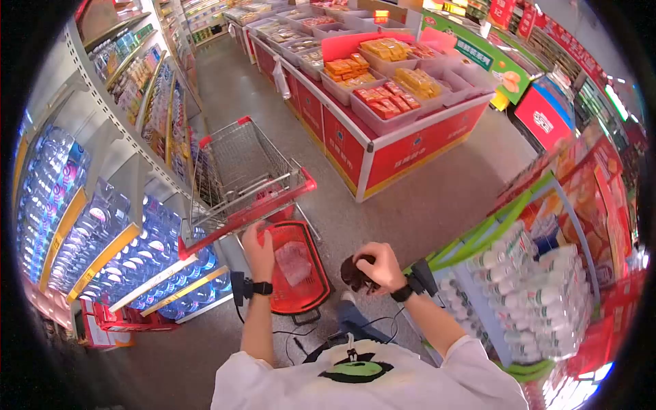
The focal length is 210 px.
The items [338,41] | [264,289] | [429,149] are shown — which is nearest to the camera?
[264,289]

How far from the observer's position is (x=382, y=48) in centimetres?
95.5

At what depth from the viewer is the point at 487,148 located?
5.166 feet

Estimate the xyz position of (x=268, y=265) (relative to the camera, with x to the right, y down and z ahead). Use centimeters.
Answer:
(-13.3, 12.7, 39.8)

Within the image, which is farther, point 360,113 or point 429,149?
point 429,149

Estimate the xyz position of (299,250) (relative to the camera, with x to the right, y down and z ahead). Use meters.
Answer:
(-0.229, 0.321, 1.380)

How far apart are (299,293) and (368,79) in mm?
1336

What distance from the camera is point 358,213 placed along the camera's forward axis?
4.990 ft

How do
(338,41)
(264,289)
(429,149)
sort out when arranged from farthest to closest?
1. (429,149)
2. (338,41)
3. (264,289)

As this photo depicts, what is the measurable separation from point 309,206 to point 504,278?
1351mm

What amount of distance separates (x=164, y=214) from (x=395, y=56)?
4.788ft

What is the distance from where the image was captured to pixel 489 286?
0.45 metres

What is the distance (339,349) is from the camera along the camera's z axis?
0.41 m

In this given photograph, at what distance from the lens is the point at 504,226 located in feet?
1.35

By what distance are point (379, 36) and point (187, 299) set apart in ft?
6.35

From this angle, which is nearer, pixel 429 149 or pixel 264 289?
pixel 264 289

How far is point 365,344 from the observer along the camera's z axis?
42.8 centimetres

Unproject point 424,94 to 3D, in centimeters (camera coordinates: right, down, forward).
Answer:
(50.9, -60.6, 98.3)

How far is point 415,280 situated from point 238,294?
0.32m

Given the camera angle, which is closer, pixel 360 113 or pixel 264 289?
pixel 264 289

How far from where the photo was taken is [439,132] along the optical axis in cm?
151.7

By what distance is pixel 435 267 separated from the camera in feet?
2.15

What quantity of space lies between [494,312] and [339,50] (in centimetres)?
139.7
